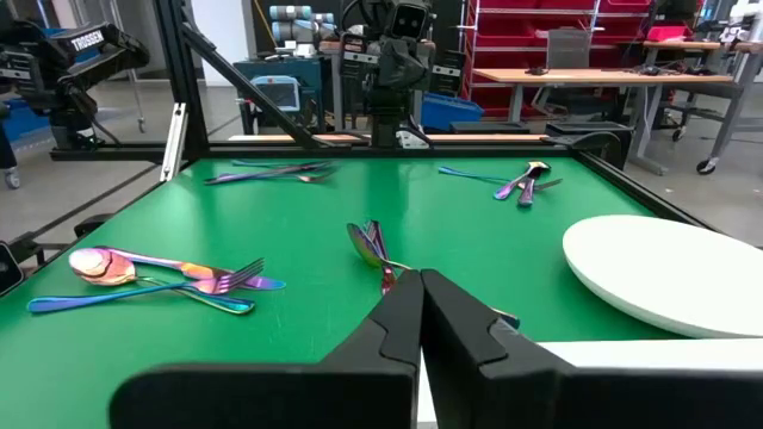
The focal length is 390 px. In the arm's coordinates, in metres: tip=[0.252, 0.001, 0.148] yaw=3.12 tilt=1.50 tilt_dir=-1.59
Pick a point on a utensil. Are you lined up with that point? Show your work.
Utensil: pixel (197, 272)
Where the gripper would land, going straight down: below the image
Offset right in the image ≈ -0.202 m
Offset up in the image ≈ 0.234 m
Image right, in the arm's axes = (cos(yaw), sin(yaw)) = (cos(3.12), sin(3.12)) = (-1.000, 0.022)
Image up, in the arm's axes = (-sin(yaw), cos(yaw)) = (-0.022, -1.000)
Move = offset right × image right + offset up × image up = -0.202 × (-1.000, 0.022) + 0.234 × (-0.022, -1.000) = (0.197, -0.238) m
Target = tip + move = (0.252, 0.001) + (0.197, -0.238) = (0.449, -0.237) m
Length of the move = √(0.197² + (-0.238)²) = 0.309 m
Lined up (within 0.02 m)? 0.309 ≥ 0.02, so no
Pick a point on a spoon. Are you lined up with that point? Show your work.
Spoon: pixel (101, 267)
Where the gripper would land, going straight down: below the image
Offset right in the image ≈ -0.285 m
Offset up in the image ≈ 0.220 m
Image right, in the arm's axes = (cos(yaw), sin(yaw)) = (cos(3.12), sin(3.12)) = (-1.000, 0.022)
Image up, in the arm's axes = (-sin(yaw), cos(yaw)) = (-0.022, -1.000)
Move = offset right × image right + offset up × image up = -0.285 × (-1.000, 0.022) + 0.220 × (-0.022, -1.000) = (0.280, -0.226) m
Target = tip + move = (0.252, 0.001) + (0.280, -0.226) = (0.532, -0.225) m
Length of the move = √(0.280² + (-0.226)²) = 0.360 m
Lined up (within 0.02 m)? 0.360 ≥ 0.02, so no
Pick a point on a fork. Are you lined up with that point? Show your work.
Fork: pixel (45, 304)
Where the gripper would land, going straight down: below the image
Offset right in the image ≈ -0.314 m
Offset up in the image ≈ 0.182 m
Image right, in the arm's axes = (cos(yaw), sin(yaw)) = (cos(3.12), sin(3.12)) = (-1.000, 0.022)
Image up, in the arm's axes = (-sin(yaw), cos(yaw)) = (-0.022, -1.000)
Move = offset right × image right + offset up × image up = -0.314 × (-1.000, 0.022) + 0.182 × (-0.022, -1.000) = (0.310, -0.189) m
Target = tip + move = (0.252, 0.001) + (0.310, -0.189) = (0.562, -0.188) m
Length of the move = √(0.310² + (-0.189)²) = 0.363 m
Lined up (within 0.02 m)? 0.363 ≥ 0.02, so no
